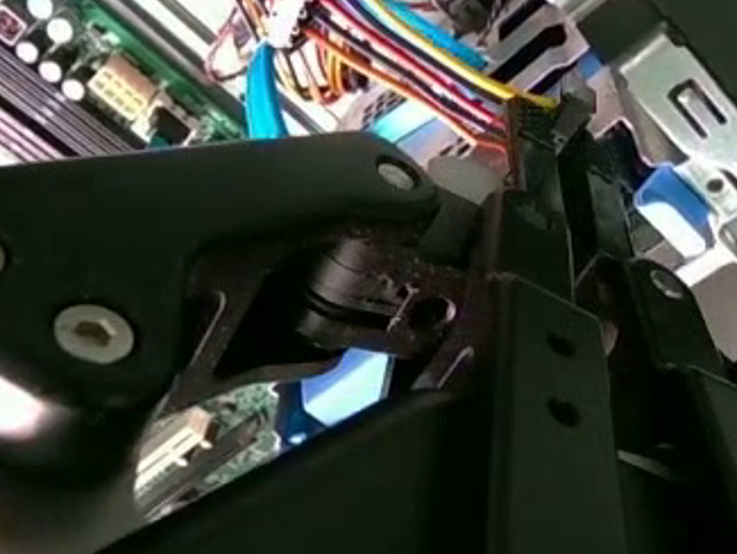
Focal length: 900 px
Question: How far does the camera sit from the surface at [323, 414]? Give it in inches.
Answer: 8.5 inches.

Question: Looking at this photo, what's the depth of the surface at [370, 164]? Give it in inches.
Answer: 4.5 inches.

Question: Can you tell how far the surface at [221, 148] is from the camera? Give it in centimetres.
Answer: 10.2 centimetres.

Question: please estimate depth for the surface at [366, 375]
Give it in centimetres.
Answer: 20.8 centimetres.

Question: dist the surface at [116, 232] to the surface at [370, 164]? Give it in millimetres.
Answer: 38 millimetres.

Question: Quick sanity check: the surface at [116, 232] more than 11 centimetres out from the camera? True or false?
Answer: False.

